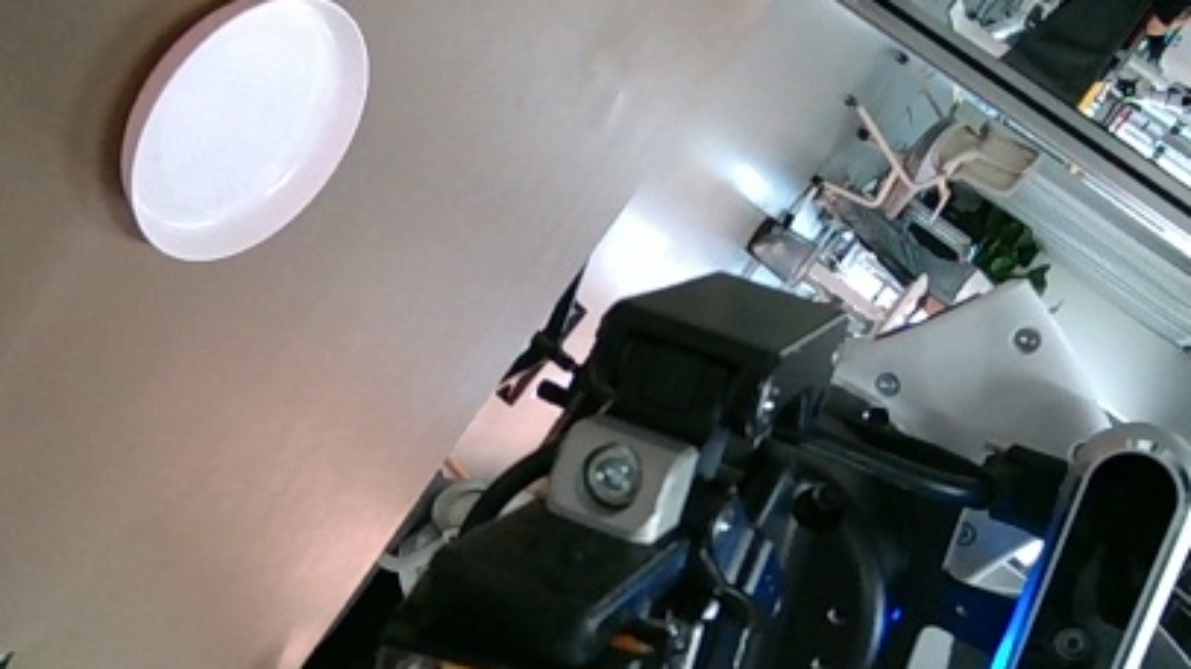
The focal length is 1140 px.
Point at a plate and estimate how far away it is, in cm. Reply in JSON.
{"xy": [244, 118], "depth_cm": 69.9}
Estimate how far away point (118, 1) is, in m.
0.573
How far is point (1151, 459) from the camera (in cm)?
22.2
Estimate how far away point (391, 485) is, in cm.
135.0
